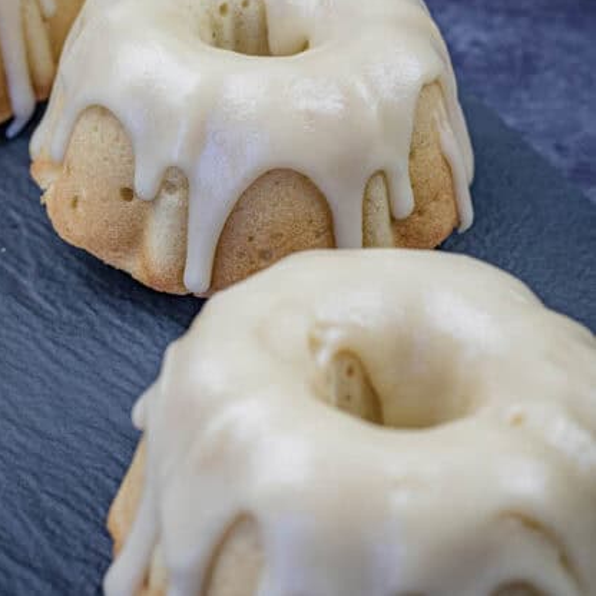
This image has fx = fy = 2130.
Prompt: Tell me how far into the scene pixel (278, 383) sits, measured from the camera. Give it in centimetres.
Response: 36.2

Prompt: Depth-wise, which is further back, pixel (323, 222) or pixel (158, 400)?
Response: pixel (323, 222)

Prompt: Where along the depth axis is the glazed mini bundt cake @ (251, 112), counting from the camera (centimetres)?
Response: 43.2

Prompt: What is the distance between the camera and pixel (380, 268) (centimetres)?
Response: 38.9

